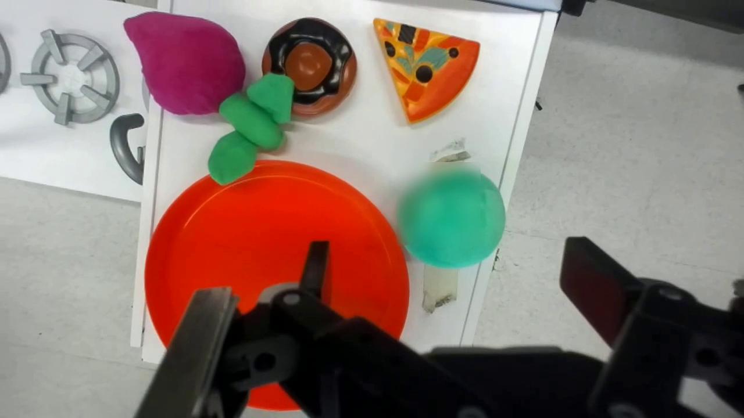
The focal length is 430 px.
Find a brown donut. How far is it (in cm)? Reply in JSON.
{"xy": [308, 54], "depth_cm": 26.3}
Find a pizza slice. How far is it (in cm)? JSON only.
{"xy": [430, 57], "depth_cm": 27.1}
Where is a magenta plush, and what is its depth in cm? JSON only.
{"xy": [187, 47], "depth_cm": 24.6}
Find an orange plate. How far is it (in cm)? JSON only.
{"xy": [236, 231], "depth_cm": 30.8}
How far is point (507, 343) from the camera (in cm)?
124.8
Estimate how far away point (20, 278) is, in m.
1.246
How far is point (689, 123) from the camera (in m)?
1.085
